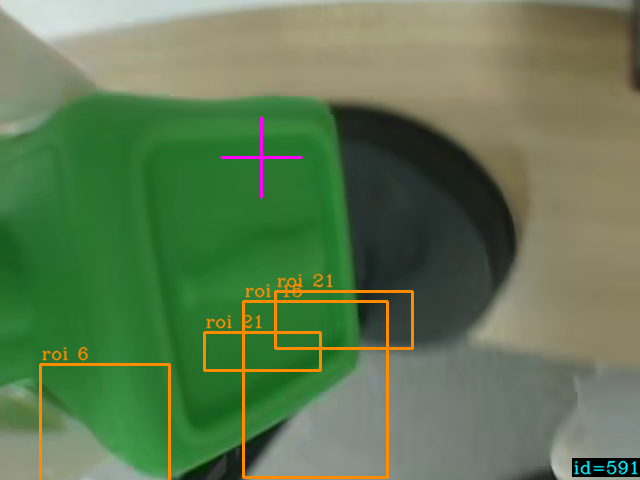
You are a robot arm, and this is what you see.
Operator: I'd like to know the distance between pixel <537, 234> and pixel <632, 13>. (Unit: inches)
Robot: 4.6 inches
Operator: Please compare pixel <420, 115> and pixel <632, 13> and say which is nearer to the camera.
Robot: pixel <632, 13>
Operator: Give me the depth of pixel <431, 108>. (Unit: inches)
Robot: 7.6 inches
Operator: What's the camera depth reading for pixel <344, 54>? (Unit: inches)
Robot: 8.3 inches
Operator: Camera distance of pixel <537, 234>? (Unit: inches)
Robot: 7.3 inches
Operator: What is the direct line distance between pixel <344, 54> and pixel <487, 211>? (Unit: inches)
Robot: 6.1 inches
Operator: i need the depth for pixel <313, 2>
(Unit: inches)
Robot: 8.3 inches
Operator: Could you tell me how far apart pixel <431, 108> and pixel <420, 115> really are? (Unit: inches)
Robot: 0.3 inches
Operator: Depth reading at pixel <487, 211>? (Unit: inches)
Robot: 7.4 inches
